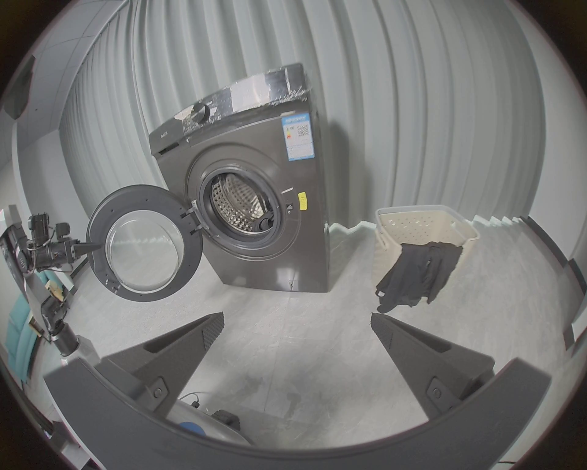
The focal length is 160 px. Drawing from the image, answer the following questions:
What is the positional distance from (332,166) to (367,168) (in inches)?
9.12

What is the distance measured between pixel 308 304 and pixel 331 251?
0.383 metres

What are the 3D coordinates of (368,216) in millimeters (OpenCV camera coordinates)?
(541, -128, 1091)

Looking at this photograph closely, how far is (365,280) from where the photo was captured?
752mm

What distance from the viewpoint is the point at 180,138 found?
0.391 m

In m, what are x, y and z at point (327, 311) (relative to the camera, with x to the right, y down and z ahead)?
(0.150, 0.346, 0.658)

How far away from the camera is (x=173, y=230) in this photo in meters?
0.509

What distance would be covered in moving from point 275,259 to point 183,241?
1.233 ft

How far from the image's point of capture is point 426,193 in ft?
2.839

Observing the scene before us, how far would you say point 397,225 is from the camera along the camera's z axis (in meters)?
0.636

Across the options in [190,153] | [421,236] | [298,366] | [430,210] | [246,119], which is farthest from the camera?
[421,236]

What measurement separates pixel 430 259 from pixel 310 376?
1.873 feet

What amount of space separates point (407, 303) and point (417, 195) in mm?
778

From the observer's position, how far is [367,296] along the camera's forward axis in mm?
676

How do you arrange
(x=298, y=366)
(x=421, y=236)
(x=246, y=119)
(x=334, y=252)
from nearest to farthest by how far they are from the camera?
1. (x=246, y=119)
2. (x=298, y=366)
3. (x=421, y=236)
4. (x=334, y=252)

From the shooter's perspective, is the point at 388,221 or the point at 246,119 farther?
the point at 388,221

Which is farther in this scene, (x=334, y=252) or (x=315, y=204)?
(x=334, y=252)

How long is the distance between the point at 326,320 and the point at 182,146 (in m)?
0.854

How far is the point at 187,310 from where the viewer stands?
0.758 m

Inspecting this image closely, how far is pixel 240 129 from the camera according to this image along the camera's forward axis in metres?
0.367

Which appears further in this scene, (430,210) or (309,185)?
(430,210)

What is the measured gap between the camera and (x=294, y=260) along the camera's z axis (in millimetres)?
624

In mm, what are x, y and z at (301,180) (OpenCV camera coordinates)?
(20, -149, 431)
